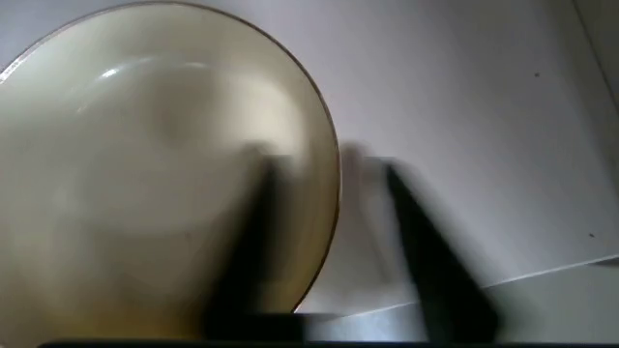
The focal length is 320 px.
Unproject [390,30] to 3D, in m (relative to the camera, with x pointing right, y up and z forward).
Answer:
(0.040, 0.069, 0.153)

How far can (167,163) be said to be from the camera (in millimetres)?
157

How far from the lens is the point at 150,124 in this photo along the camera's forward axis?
0.16m

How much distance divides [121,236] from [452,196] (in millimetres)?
155

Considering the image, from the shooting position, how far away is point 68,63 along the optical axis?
5.85 inches

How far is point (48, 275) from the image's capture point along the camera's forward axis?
0.14 metres

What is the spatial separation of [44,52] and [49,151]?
4.6 centimetres

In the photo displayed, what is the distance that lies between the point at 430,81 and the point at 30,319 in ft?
0.67

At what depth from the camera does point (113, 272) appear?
0.486 ft

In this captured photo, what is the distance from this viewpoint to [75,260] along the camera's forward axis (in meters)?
0.15

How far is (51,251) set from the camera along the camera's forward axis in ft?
0.48

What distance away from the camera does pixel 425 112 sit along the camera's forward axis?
14.5cm

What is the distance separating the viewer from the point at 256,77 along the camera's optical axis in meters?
0.15

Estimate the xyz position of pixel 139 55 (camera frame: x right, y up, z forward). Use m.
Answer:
(-0.084, 0.058, 0.157)

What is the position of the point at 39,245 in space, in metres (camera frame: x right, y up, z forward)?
(-0.125, -0.034, 0.146)

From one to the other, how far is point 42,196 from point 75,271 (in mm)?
40

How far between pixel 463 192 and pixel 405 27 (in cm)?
8.3
